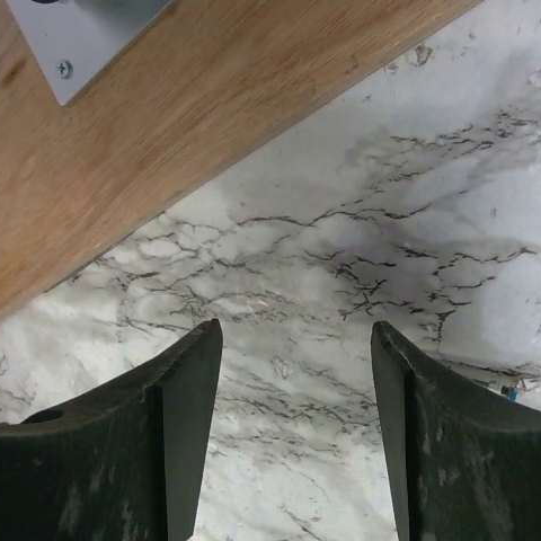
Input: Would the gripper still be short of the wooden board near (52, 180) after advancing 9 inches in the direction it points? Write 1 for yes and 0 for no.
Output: 0
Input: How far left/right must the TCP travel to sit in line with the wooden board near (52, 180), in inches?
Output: left 4.9 inches
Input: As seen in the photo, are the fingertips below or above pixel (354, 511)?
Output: above
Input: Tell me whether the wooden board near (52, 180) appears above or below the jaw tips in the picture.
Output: above
